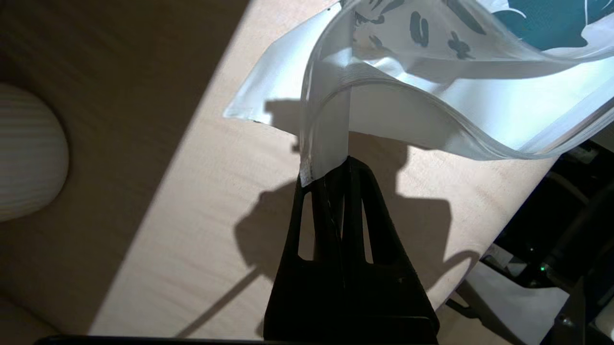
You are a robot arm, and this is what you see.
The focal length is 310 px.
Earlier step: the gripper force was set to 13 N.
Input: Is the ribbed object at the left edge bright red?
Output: No, it's white or cream.
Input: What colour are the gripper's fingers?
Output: The gripper's fingers are black.
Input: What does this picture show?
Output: A black gripper holds the edge of an open white plastic bag above a light wooden surface, with a ribbed white object off to the left.
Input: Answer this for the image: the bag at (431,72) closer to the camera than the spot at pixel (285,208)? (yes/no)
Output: yes
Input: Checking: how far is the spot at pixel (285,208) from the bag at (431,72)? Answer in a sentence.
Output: The 3D distance between the spot at pixel (285,208) and the bag at (431,72) comes to 0.114m.
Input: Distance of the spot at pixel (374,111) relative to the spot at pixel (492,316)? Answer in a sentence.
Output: The estimated distance from the spot at pixel (374,111) to the spot at pixel (492,316) is 0.723m.
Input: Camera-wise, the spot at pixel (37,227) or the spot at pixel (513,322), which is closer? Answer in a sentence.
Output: Of the two, the spot at pixel (37,227) and the spot at pixel (513,322), the one nearest the camera is the spot at pixel (37,227).
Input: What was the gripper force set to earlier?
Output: 13 N
